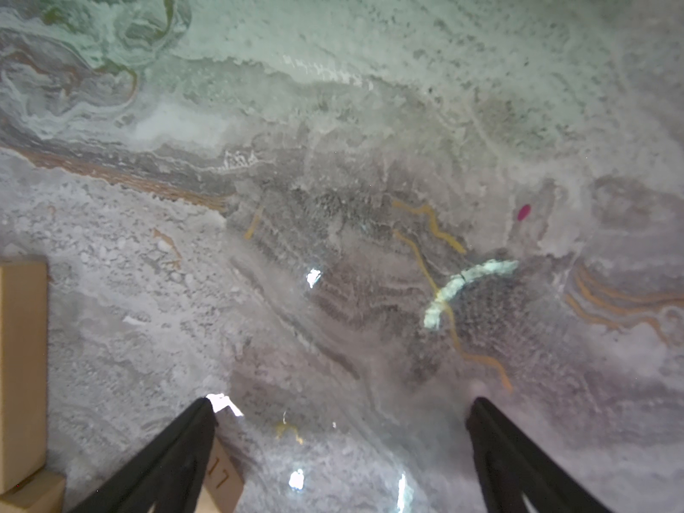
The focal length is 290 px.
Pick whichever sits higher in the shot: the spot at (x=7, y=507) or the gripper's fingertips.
The gripper's fingertips.
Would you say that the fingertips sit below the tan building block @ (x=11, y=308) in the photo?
Yes.
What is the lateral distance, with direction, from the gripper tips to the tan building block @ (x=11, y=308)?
4 inches to the left.
